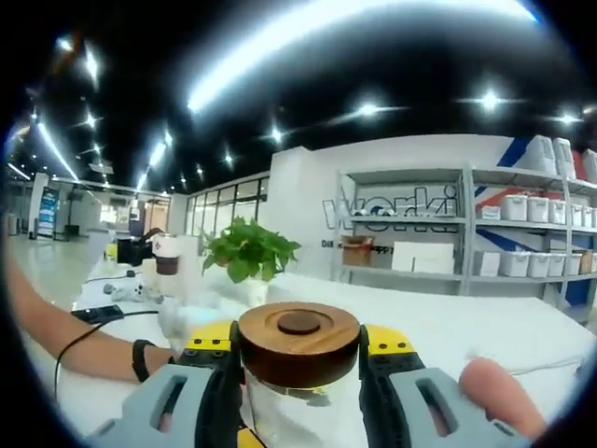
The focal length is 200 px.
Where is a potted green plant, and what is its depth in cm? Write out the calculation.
Pixel: (247, 257)
Edge pixels: (230, 279), (264, 227)
Size in the image = √((264 - 230)² + (279 - 227)²) = 62 px
Actual size ≈ 22.0 cm
Depth = focal length · actual size / size in the image = 200 · 22.0 / 62 = 71.0 cm
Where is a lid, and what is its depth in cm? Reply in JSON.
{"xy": [298, 338], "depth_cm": 9.0}
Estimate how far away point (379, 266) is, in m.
2.44
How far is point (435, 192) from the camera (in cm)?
214.3
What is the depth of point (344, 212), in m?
2.62
